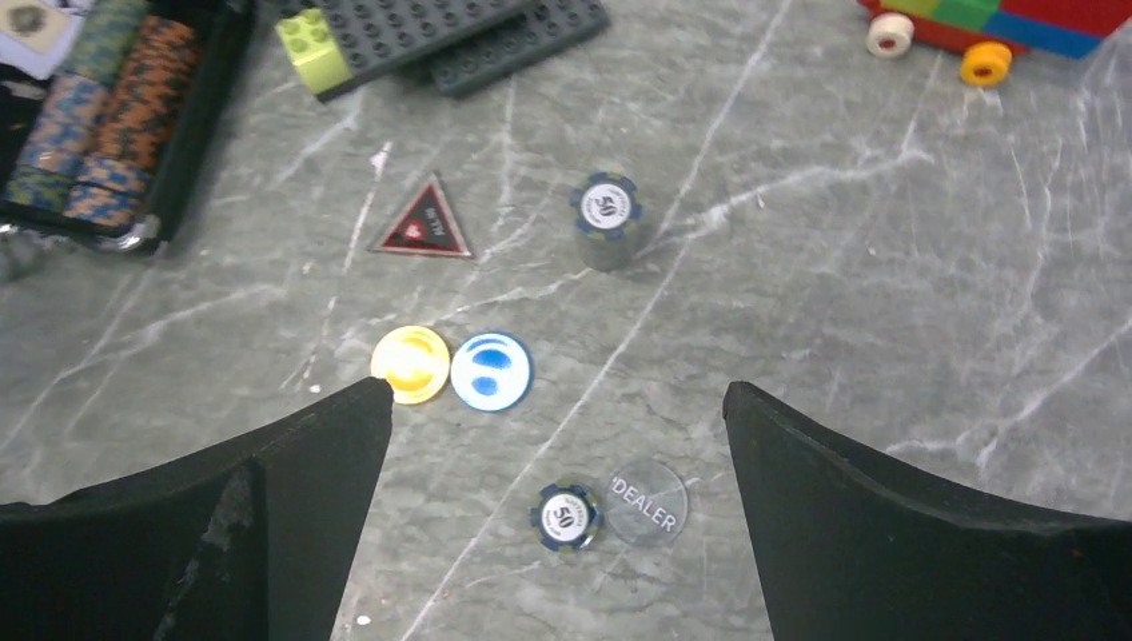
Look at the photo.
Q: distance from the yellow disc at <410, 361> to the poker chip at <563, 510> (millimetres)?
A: 133
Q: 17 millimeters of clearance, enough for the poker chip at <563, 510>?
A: No
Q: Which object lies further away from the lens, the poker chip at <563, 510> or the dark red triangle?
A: dark red triangle
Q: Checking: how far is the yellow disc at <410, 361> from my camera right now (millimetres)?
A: 367
